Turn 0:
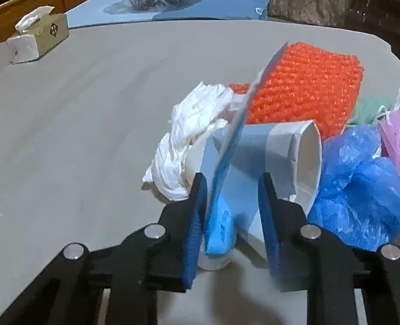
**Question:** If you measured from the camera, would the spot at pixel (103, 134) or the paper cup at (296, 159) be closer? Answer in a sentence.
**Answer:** I'd say the paper cup at (296, 159).

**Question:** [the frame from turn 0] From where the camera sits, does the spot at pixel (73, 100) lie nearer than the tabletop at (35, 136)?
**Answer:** nope

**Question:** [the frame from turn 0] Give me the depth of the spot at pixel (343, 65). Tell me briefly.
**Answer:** 18.4 centimeters.

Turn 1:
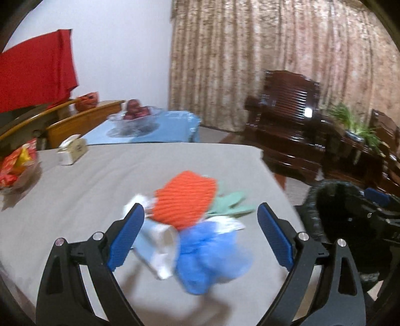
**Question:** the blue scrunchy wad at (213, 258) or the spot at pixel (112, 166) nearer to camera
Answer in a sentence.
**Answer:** I'd say the blue scrunchy wad at (213, 258).

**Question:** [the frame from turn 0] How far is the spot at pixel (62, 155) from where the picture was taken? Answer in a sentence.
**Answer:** It's 23.7 centimeters away.

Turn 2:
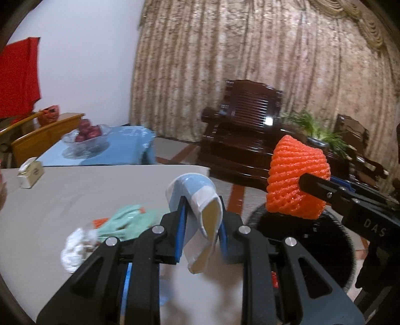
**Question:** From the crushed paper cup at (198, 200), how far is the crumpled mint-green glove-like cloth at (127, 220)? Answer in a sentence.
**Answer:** They're about 25.0 centimeters apart.

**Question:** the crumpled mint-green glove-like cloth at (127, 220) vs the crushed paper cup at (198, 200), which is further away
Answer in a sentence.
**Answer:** That would be the crumpled mint-green glove-like cloth.

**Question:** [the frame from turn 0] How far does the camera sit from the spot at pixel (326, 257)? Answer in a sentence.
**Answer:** It's about 6.6 centimeters away.

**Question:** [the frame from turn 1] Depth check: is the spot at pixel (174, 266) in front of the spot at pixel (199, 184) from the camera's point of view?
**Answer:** yep

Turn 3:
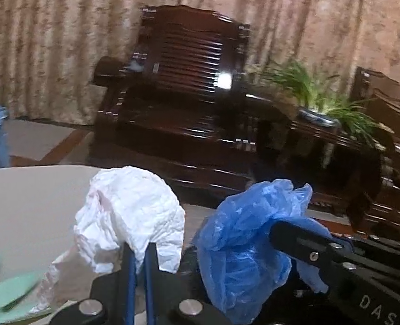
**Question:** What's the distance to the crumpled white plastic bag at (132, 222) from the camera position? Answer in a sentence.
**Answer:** The camera is 11.2 centimeters from the crumpled white plastic bag at (132, 222).

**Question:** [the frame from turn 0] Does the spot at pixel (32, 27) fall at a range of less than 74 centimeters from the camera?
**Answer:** yep

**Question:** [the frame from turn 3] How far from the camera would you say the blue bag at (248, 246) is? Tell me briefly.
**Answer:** 17.6 centimeters from the camera.

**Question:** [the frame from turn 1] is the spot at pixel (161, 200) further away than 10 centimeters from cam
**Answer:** yep

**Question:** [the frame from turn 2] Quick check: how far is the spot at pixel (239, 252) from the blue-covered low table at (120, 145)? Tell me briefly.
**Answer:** 75.6 centimeters

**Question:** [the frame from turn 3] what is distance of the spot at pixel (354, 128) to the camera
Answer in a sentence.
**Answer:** The depth is 160.9 centimeters.

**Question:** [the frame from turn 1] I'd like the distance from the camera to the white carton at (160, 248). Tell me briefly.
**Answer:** Looks like 16.2 centimeters.

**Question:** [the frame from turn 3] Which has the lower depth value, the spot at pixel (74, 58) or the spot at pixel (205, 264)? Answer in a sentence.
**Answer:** It's the spot at pixel (205, 264).

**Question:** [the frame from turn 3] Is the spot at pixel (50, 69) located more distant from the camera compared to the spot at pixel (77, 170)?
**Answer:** yep

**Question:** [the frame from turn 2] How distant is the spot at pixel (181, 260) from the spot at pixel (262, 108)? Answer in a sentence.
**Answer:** That's roughly 180.1 centimeters.

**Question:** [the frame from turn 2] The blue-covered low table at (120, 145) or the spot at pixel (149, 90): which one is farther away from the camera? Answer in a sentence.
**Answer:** The spot at pixel (149, 90) is further.

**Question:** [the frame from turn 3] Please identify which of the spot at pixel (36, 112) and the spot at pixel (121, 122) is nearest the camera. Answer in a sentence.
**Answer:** That would be the spot at pixel (121, 122).

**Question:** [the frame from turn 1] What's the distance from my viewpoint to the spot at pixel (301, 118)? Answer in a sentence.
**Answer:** The camera is 144.4 centimeters from the spot at pixel (301, 118).

